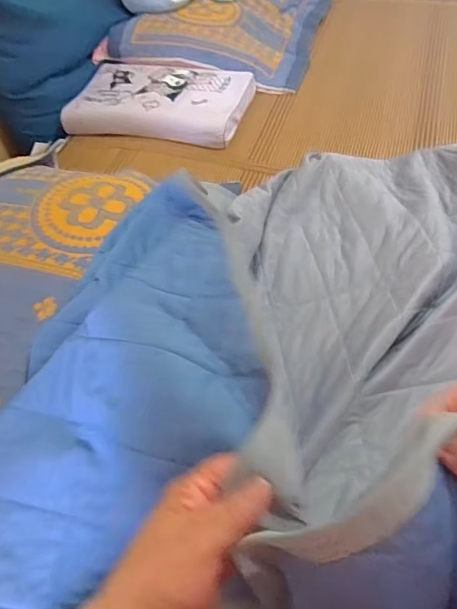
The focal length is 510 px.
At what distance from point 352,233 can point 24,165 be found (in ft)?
2.022

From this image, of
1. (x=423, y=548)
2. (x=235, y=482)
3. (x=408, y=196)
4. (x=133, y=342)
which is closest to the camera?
(x=423, y=548)

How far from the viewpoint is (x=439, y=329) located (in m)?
0.716

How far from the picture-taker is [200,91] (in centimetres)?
112.4

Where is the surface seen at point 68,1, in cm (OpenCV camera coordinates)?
(-37.8, -71.7, 115.1)

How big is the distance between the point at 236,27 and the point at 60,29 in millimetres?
426

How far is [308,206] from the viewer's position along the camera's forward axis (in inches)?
35.28

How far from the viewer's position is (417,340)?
2.292ft

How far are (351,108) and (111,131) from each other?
548 millimetres

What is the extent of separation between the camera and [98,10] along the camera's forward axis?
3.992 feet

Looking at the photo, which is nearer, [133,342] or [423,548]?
[423,548]

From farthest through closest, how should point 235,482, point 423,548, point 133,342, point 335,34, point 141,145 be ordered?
1. point 335,34
2. point 141,145
3. point 133,342
4. point 235,482
5. point 423,548

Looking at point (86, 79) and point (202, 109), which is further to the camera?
point (86, 79)

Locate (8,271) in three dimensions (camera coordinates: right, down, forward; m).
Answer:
(-0.325, -0.050, 0.743)

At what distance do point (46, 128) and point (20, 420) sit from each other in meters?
0.860

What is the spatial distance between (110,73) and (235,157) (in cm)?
44.2

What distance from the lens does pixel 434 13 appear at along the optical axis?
1.388 meters

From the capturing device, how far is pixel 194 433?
1.296 ft

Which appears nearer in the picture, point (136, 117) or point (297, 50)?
point (136, 117)

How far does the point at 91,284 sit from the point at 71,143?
553 millimetres

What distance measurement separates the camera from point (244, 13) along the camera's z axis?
126.9cm

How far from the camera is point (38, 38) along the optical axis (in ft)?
3.619

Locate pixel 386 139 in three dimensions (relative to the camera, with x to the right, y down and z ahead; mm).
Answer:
(335, -350, 1059)
